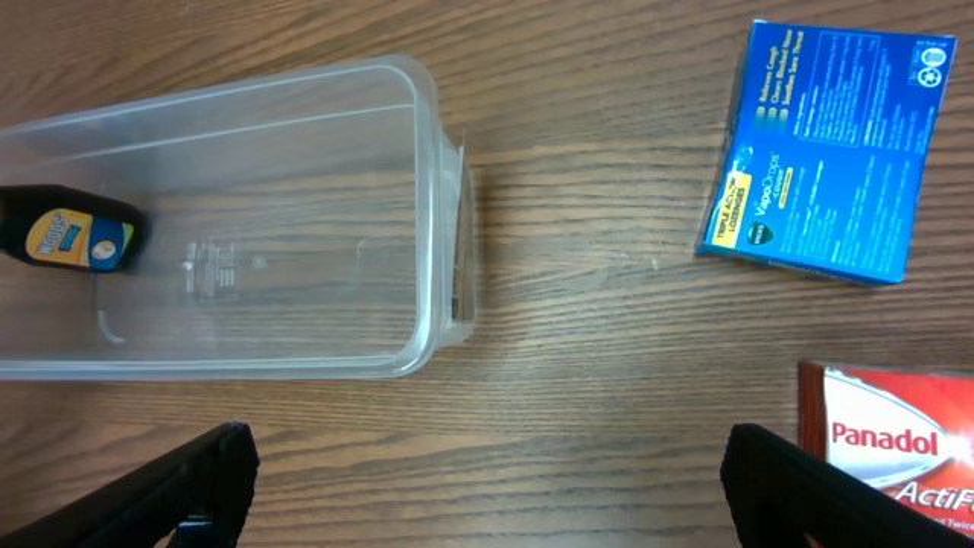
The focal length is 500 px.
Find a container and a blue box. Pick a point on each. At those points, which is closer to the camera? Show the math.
Container: at (274, 242), depth ≈ 32.9 cm
Blue box: at (831, 152), depth ≈ 21.9 cm
Comparison: 21.9 < 32.9
Answer: blue box
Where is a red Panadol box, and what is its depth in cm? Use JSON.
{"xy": [900, 442], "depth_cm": 20.1}
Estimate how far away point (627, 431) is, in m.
0.259
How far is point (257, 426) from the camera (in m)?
0.318
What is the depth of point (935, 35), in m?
0.218
